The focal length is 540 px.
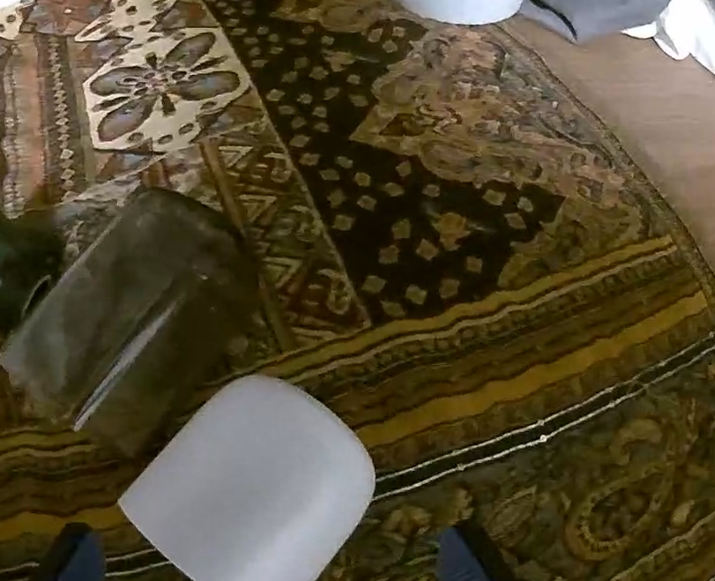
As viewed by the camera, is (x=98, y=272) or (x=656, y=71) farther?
(x=656, y=71)

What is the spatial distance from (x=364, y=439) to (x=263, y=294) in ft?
0.26

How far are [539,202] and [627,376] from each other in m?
0.10

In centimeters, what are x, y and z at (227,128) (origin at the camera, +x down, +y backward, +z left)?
(-9.1, -28.3, 6.8)

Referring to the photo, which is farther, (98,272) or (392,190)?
(392,190)

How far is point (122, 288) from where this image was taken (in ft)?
0.58

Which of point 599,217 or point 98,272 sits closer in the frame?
point 98,272

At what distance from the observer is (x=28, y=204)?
26.3cm

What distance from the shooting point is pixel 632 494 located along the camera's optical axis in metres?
0.19

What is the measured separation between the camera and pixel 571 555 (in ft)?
0.59

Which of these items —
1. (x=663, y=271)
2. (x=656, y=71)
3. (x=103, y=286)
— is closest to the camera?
(x=103, y=286)

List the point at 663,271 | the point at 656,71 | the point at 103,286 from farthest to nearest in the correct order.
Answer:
the point at 656,71
the point at 663,271
the point at 103,286

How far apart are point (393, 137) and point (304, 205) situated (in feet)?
0.21

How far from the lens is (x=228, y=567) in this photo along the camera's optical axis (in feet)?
0.43

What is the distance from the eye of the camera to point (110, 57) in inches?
12.58

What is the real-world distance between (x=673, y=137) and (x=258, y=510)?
13.06 inches

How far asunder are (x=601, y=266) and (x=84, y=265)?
0.740ft

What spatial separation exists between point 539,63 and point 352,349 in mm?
238

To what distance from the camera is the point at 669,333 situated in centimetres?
22.6

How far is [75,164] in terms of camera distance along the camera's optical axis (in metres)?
0.28

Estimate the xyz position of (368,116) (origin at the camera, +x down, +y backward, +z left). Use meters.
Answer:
(-0.095, -0.287, -0.008)

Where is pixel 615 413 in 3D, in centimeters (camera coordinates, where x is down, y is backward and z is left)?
(4.7, -20.7, -11.1)

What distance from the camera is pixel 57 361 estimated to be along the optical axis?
159 mm
